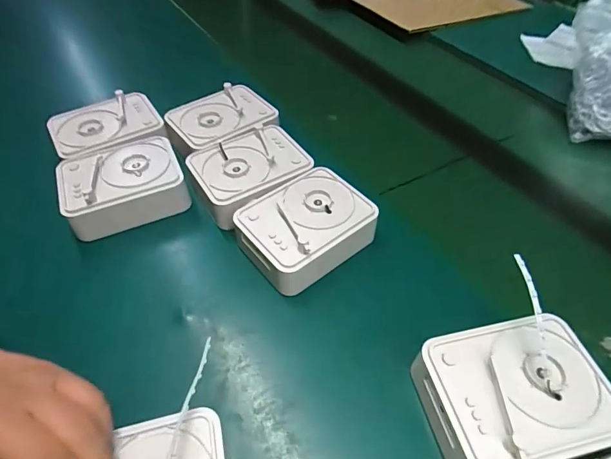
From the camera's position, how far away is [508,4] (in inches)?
44.86

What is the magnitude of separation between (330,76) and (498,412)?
0.79m

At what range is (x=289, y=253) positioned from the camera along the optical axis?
359 millimetres

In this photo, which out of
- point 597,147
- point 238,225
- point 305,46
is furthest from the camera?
point 305,46

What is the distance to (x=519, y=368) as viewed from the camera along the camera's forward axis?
0.29m

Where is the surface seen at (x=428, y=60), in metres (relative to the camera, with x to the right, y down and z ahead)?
(0.295, -0.405, 0.933)

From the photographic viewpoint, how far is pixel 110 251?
148.7 centimetres

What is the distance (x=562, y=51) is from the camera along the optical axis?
0.77m

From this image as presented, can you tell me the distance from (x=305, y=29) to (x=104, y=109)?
0.56 metres

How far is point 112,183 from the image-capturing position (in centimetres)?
42.5

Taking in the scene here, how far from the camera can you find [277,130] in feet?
1.54

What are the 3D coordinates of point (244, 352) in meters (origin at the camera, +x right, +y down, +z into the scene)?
(-0.096, 0.194, 0.611)

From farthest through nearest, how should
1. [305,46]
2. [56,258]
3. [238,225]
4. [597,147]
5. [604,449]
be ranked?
1. [56,258]
2. [305,46]
3. [597,147]
4. [238,225]
5. [604,449]

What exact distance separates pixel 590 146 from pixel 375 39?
0.52m

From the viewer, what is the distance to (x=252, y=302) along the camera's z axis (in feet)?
1.90

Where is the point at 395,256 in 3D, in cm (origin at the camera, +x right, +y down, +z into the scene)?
(12.9, 3.8, 55.6)

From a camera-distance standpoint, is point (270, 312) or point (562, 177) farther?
point (562, 177)

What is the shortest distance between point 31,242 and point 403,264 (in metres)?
1.50

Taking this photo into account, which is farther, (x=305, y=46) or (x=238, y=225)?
(x=305, y=46)

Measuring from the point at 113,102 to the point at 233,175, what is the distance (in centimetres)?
21.8

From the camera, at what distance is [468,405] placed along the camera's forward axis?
0.27 metres

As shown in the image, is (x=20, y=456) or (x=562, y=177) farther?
(x=562, y=177)

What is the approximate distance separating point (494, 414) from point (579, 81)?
57.4 centimetres
